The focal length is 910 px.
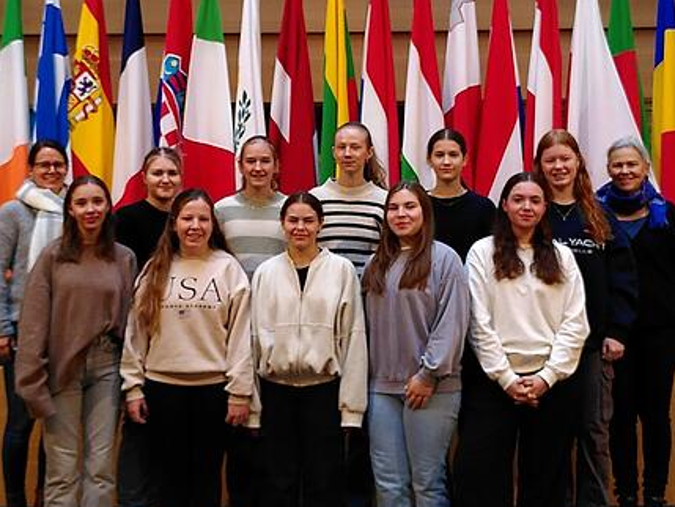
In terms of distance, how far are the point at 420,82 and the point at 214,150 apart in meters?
1.06

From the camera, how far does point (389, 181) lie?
443 cm

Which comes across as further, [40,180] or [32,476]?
[32,476]

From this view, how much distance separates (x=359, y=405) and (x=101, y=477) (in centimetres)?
95

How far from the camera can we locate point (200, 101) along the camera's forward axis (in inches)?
172

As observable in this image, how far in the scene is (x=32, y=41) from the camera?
5.02 meters

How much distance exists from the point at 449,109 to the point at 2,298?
2.31m

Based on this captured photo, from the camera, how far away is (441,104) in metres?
4.53

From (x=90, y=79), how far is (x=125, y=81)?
6.6 inches

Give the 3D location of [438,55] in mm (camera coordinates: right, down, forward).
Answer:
(549, -1080, 5011)

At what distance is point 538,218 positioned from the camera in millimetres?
3157

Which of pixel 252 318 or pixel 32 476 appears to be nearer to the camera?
pixel 252 318

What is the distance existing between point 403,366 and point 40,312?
128 cm

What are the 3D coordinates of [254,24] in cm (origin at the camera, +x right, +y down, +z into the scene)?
(-42, -114, 451)

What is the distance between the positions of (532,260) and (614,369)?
77cm

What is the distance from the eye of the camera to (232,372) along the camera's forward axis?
3.12 m

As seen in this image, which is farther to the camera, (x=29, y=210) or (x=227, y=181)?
(x=227, y=181)

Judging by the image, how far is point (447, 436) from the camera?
313 centimetres

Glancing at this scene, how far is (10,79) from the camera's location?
4.25 metres

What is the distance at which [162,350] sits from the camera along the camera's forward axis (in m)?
3.13

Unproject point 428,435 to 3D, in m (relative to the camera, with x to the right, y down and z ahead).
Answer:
(0.31, 0.62, 3.10)
